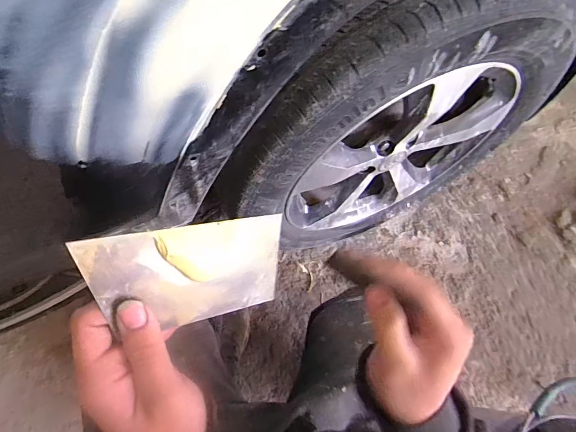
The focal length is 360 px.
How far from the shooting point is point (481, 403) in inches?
36.36

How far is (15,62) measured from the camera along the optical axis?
214 mm

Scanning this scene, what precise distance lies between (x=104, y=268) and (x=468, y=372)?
997mm

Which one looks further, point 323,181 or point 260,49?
point 323,181

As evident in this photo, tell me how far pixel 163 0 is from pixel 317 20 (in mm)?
133

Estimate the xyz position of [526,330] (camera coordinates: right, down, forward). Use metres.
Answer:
(0.632, 0.306, 1.021)

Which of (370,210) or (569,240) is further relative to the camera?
(569,240)

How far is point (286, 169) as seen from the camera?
0.550 metres

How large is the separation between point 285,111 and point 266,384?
27.36 inches

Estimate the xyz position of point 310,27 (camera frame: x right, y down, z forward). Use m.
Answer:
(0.017, -0.158, 0.304)

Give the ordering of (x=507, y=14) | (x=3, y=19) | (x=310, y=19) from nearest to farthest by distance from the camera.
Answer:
(x=3, y=19), (x=310, y=19), (x=507, y=14)

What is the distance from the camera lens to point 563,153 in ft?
4.383

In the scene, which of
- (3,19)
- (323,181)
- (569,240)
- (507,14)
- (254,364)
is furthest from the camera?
(569,240)

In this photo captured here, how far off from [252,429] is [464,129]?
68.0 cm

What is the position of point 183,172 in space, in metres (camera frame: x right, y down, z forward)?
(-0.128, -0.053, 0.423)

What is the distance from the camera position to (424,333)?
0.907 ft

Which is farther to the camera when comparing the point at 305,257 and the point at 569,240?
the point at 569,240

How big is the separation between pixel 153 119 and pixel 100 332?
0.590ft

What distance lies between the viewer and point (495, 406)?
91.7 cm

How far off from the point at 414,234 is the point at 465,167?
251 millimetres

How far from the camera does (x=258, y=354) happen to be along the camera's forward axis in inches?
36.37

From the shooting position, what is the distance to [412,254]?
1.087 m

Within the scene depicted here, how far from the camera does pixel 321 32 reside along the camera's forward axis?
314 millimetres
